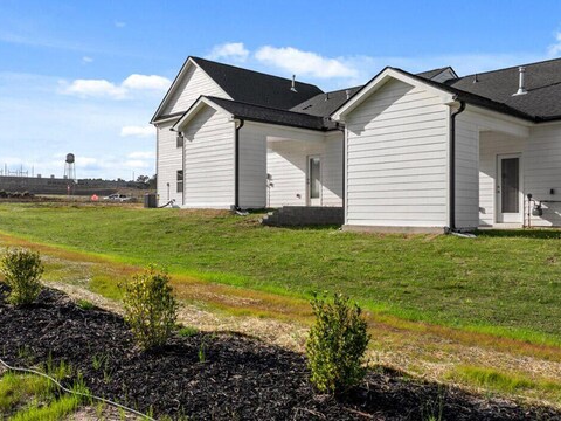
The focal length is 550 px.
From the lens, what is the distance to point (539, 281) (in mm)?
8888

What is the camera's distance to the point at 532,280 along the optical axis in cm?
897

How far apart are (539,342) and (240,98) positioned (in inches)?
852

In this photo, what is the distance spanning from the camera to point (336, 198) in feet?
67.3

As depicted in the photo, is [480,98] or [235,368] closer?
[235,368]

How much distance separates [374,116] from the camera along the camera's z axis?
14976mm

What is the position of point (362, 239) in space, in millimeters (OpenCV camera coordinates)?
(2059, 714, 13619)

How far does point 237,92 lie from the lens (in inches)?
1037

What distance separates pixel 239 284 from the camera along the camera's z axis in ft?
30.4

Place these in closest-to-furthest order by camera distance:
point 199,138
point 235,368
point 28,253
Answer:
point 235,368
point 28,253
point 199,138

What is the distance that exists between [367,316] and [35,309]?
4.04 m

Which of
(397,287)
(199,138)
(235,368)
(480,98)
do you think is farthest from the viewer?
(199,138)

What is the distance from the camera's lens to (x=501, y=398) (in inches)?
153

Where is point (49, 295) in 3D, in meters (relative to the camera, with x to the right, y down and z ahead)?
(-3.12, 1.15, 7.47)

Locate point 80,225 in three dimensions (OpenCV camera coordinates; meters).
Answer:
(-7.02, 0.51, 19.31)

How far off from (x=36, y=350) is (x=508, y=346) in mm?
4611

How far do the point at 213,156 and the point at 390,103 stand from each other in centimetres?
725

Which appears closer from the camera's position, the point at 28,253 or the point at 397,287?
the point at 28,253

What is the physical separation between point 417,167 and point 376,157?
135 cm

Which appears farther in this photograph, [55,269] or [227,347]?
[55,269]

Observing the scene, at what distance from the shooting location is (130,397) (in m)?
3.98

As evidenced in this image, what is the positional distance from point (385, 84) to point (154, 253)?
24.5ft

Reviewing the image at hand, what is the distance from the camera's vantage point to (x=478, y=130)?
14.1 metres
